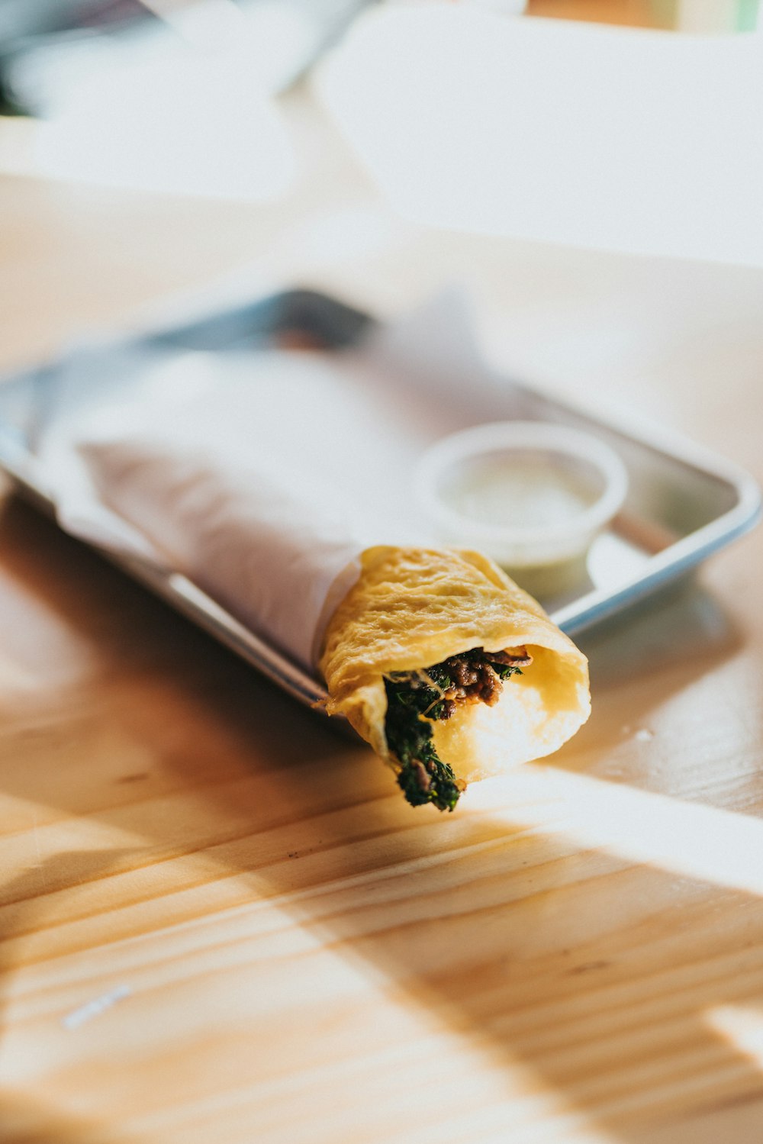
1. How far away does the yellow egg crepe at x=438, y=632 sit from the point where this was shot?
42.0 cm
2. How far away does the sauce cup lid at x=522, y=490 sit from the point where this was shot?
53.5 cm
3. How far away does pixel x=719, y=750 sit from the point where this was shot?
44.8 cm
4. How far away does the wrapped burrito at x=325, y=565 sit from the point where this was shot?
46.2 cm
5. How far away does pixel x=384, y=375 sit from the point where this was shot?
62.5 cm
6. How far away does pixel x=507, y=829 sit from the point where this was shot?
42.6 cm
